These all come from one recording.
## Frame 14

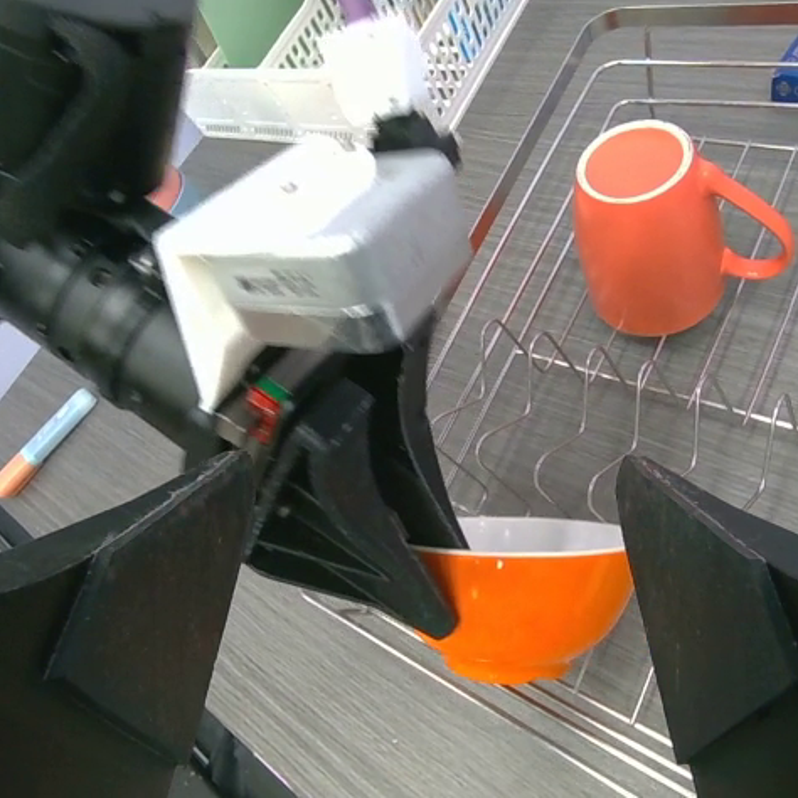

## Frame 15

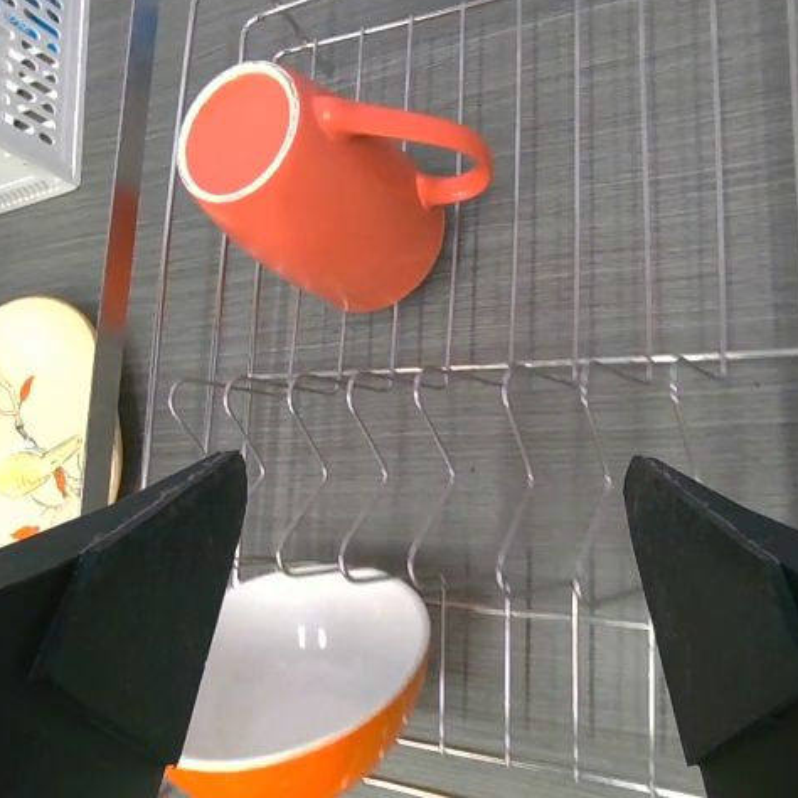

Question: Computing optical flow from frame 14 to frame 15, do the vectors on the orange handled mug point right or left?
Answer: Left

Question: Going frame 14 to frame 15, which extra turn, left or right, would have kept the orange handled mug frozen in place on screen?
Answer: Left

